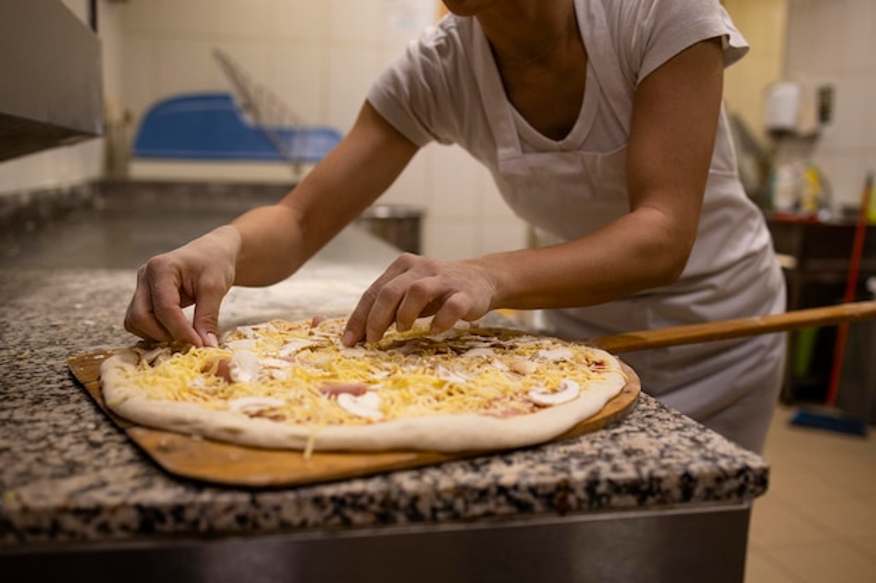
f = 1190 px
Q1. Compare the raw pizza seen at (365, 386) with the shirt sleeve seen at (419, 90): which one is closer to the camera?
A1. The raw pizza.

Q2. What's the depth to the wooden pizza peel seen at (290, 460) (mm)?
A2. ~843 mm.

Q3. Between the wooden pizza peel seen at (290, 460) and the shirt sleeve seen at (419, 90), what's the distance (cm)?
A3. ~67.8 cm.

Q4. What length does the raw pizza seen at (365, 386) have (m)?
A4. ~0.421 m.

